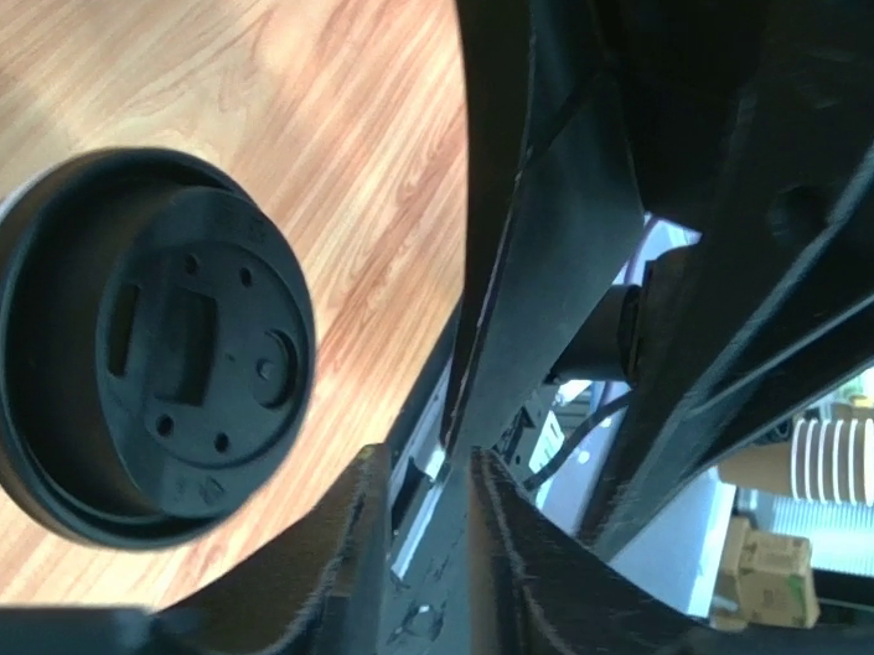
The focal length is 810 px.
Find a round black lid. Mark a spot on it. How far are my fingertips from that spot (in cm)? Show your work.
Where the fingertips would meet: at (427, 469), depth ~ 14.9 cm
Round black lid: at (136, 323), depth ~ 16.2 cm
Forward = object depth - fingertip depth = 16.2 - 14.9 = 1.3 cm
Right of the fingertips ~ -5.9 cm
Down from the fingertips ~ -2.8 cm
Straight-line distance = sqrt(forward**2 + right**2 + down**2) = sqrt(1.3**2 + (-5.9)**2 + (-2.8)**2) = 6.7 cm
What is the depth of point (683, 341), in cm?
14.1
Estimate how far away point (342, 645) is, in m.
0.069
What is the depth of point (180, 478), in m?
0.172
